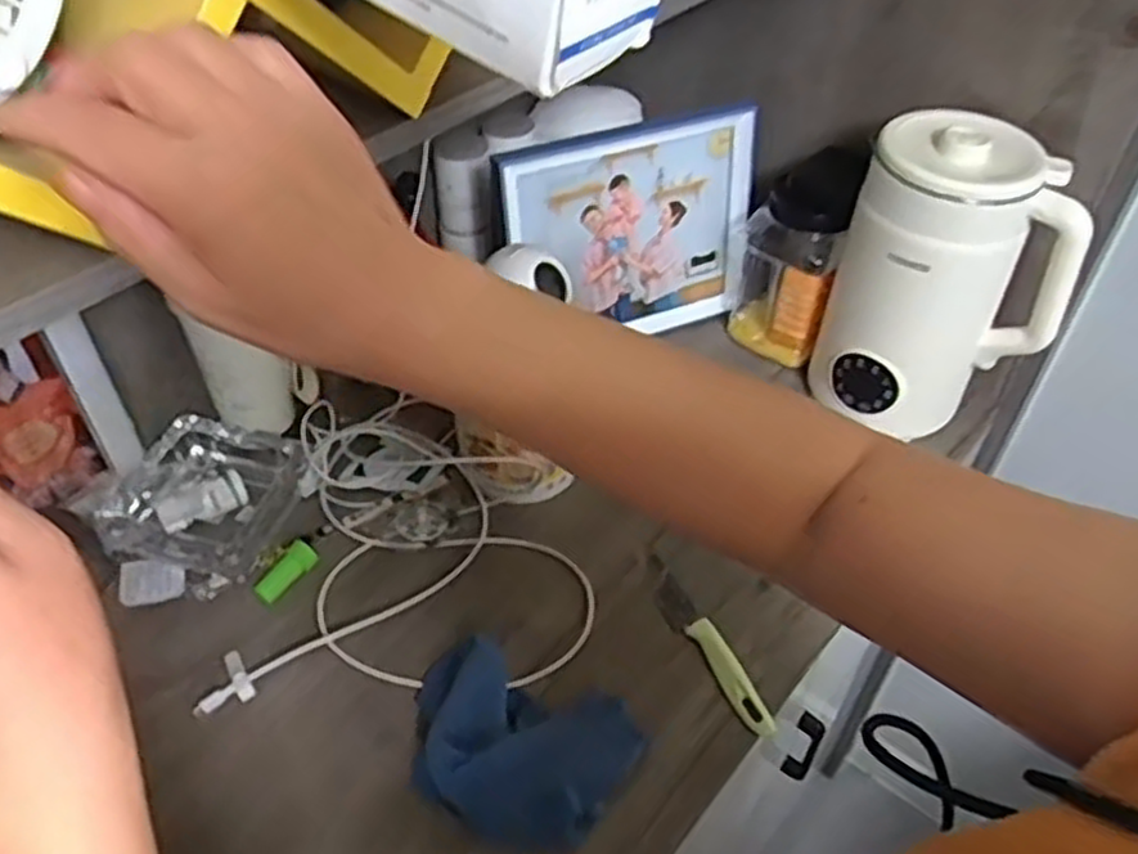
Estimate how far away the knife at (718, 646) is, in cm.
71.1
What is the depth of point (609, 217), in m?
0.918
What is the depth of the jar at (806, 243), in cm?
92.2
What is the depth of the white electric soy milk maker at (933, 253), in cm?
81.7
